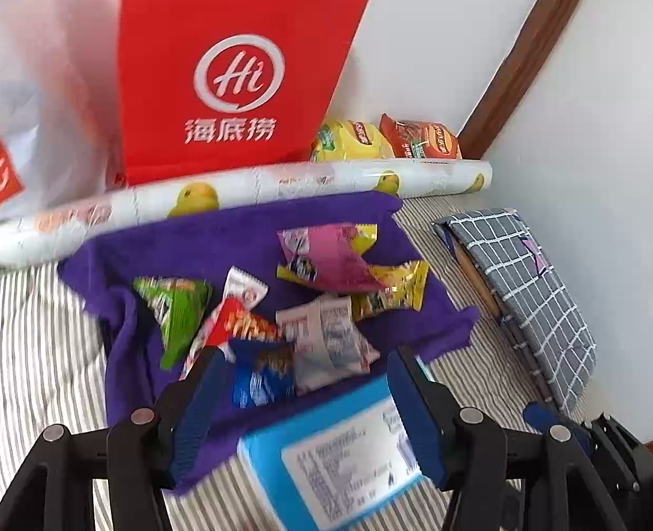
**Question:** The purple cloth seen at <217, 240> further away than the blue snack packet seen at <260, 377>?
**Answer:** yep

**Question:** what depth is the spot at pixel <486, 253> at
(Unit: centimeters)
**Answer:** About 41.0 centimeters from the camera.

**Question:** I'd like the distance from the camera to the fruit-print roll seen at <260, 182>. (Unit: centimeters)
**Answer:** Its depth is about 31.6 centimeters.

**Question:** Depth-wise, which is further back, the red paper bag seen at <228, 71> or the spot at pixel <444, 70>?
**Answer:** The spot at pixel <444, 70> lies farther out.

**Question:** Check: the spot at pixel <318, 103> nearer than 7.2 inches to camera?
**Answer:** nope

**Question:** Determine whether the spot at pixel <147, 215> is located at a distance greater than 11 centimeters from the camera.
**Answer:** yep

